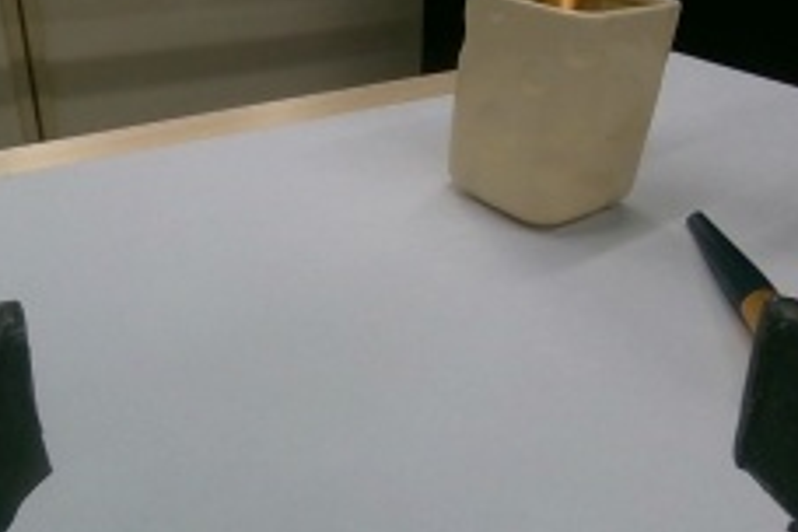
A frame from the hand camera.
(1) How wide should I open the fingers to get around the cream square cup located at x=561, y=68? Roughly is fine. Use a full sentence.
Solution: Side to side, the width of the cream square cup located at x=561, y=68 is about 96 millimetres.
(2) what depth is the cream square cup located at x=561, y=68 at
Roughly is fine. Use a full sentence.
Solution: Measured from the camera, the cream square cup located at x=561, y=68 is 341 millimetres away.
